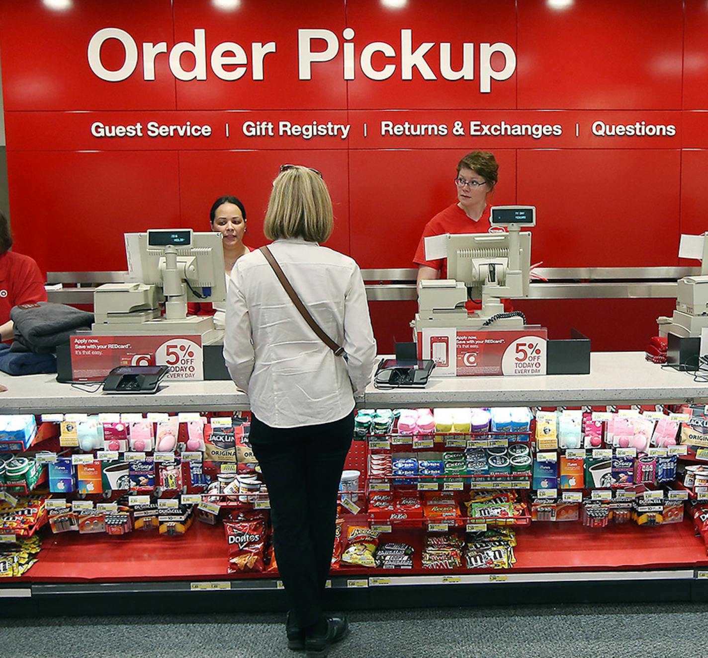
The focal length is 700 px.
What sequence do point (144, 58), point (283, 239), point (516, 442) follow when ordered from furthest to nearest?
point (144, 58) > point (516, 442) > point (283, 239)

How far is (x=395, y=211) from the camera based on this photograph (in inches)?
192

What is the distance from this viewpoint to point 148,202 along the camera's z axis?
190 inches

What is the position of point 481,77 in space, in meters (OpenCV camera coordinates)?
(0.86, -1.71, 4.74)

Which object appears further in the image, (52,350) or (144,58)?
(144,58)

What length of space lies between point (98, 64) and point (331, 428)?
11.4ft

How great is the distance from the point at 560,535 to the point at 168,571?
165cm

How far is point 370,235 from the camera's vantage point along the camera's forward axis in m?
4.91

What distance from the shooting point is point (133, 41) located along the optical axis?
4637 millimetres

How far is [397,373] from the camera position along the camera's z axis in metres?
2.72

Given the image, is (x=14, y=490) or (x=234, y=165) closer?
(x=14, y=490)

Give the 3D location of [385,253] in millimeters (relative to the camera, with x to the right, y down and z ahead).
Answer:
(223, -534, 4934)

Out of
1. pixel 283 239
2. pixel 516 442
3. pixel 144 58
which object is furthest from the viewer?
pixel 144 58

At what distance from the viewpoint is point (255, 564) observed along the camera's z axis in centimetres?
282

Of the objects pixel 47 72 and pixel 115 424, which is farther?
pixel 47 72

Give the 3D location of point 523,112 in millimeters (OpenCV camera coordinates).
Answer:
(1166, -1489, 4801)

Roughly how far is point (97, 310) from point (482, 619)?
2021mm

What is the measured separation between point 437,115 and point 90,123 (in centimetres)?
235

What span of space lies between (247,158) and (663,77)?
2913 mm

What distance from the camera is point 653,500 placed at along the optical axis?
294 centimetres

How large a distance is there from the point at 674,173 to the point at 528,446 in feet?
9.94

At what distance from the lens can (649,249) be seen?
16.3 feet

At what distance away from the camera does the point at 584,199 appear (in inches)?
193
